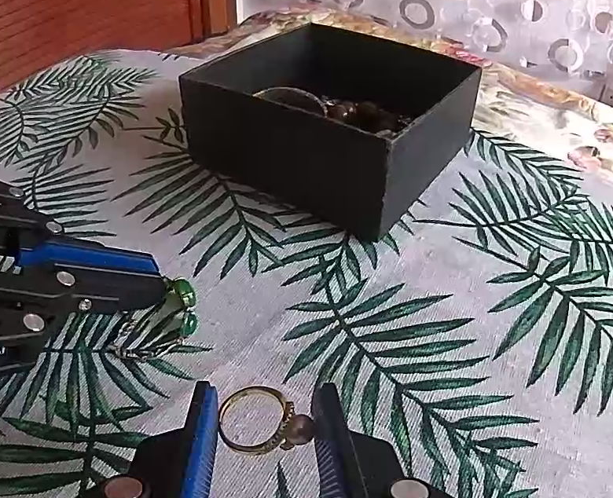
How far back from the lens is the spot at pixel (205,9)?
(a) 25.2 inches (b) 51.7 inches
(b)
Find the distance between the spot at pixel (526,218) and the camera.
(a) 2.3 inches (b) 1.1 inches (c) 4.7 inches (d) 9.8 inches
(d)
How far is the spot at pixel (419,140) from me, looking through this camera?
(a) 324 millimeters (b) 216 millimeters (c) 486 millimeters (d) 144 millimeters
(b)
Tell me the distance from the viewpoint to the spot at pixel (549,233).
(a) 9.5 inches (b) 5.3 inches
(a)
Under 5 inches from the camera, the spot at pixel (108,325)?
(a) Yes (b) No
(b)
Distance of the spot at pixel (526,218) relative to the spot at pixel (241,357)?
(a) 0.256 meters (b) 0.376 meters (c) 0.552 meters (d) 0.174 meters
(d)
